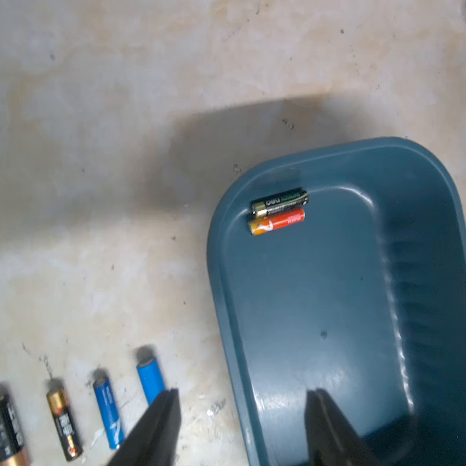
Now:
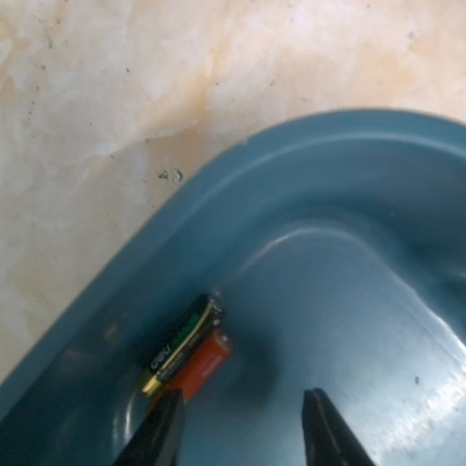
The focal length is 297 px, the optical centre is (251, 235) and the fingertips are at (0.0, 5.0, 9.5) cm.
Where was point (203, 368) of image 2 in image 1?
[290, 218]
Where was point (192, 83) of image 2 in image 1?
[318, 89]
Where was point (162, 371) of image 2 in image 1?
[271, 209]
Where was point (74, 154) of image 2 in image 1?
[244, 77]
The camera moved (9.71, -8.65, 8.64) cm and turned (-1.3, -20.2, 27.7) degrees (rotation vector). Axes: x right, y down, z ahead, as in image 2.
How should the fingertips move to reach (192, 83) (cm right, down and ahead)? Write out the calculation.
Same point in image 1: (318, 89)
Lens distortion: small
With the camera's turn undone = (318, 89) rotated by (1.3, 20.2, -27.7) degrees = (347, 22)
Parallax in x = 347 - 192 = 155 px
Pixels from centre = 347 - 251 = 96 px
Depth = (focal length * move right - pixels from centre * move ahead) / parallax = (297 * 9.71 - 96 * 8.64) / 155 = (2883.87 - 829.44) / 155 = 2054.43 / 155 = 13.3 cm
Right of the camera: about -2.6 cm
Down from the camera: about -6.3 cm
From the fingertips = (right, down, depth) - fingertips = (-2.6, -6.3, 13.3) - (0.0, 5.0, 9.5) = (-2.6, -11.3, 3.8) cm
Between the fingers? no
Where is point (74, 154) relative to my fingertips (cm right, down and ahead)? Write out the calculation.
Same point in image 1: (244, 77)
Lens distortion: small
With the camera's turn undone = (244, 77) rotated by (1.3, 20.2, -27.7) degrees = (270, 64)
Parallax in x = 270 - 74 = 196 px
Pixels from centre = 270 - 251 = 19 px
Depth = (focal length * move right - pixels from centre * move ahead) / parallax = (297 * 9.71 - 19 * 8.64) / 196 = (2883.87 - 164.16) / 196 = 2719.71 / 196 = 13.9 cm
Right of the camera: about -8.2 cm
Down from the camera: about -3.6 cm
From the fingertips = (right, down, depth) - fingertips = (-8.2, -3.6, 13.9) - (0.0, 5.0, 9.5) = (-8.2, -8.6, 4.4) cm
Between the fingers? no
